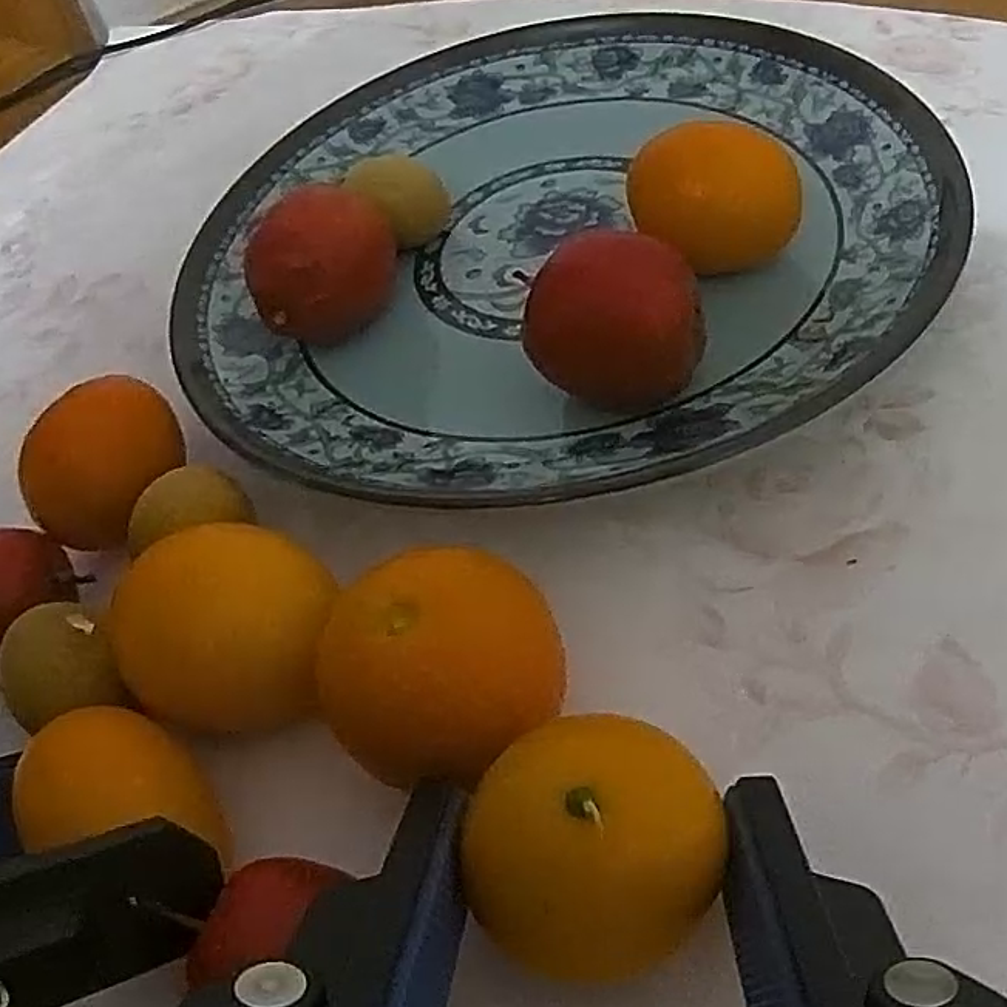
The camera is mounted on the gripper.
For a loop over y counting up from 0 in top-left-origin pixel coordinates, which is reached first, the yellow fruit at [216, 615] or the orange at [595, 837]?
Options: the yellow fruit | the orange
the yellow fruit

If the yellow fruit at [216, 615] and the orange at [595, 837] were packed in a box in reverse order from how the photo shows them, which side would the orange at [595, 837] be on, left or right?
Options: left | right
left

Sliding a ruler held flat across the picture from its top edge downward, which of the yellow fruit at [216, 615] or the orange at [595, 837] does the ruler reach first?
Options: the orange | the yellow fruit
the yellow fruit

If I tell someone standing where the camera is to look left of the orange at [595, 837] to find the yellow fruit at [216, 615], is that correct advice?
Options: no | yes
yes

